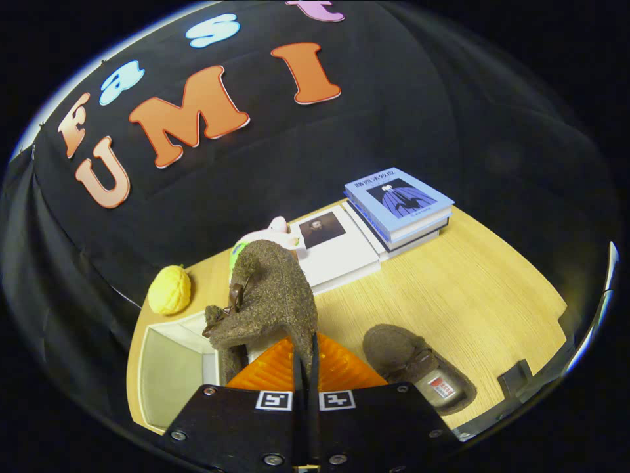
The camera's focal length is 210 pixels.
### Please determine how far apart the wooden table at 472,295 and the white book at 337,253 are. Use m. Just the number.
0.297

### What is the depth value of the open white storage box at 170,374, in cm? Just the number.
24.3

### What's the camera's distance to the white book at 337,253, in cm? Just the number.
46.2

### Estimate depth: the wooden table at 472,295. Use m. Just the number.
0.295

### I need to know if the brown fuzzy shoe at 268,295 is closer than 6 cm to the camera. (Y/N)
N

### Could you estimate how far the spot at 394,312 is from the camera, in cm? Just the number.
33.8

